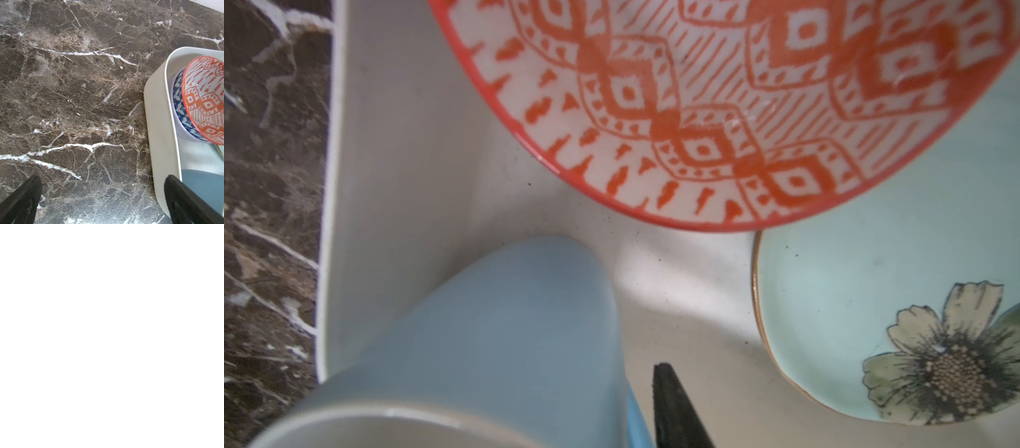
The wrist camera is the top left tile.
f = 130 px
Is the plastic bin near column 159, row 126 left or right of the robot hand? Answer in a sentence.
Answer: Aligning the TCP with the plastic bin near column 159, row 126 requires a shift to the right.
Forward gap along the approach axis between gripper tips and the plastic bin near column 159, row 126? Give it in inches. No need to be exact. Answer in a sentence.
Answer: For the fingertips to be even with the plastic bin near column 159, row 126, the arm must advance 4 inches.
